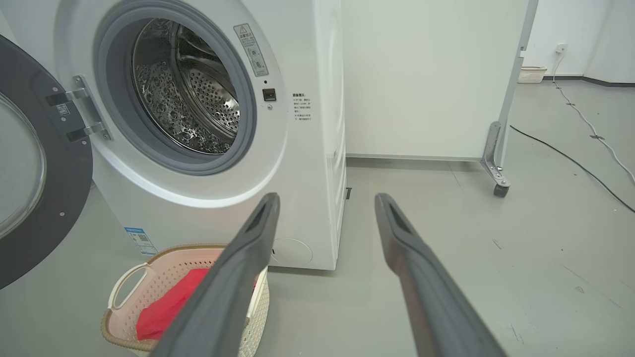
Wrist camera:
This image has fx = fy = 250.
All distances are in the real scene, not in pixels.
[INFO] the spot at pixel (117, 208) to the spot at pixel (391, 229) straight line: 73 cm
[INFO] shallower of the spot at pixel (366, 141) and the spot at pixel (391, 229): The spot at pixel (391, 229)
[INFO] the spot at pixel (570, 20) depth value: 216 cm
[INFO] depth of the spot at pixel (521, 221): 74 cm
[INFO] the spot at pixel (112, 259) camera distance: 72 cm
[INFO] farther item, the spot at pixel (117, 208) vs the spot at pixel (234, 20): The spot at pixel (117, 208)
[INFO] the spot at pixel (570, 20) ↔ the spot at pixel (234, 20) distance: 334 cm
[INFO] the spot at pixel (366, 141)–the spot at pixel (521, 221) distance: 58 cm
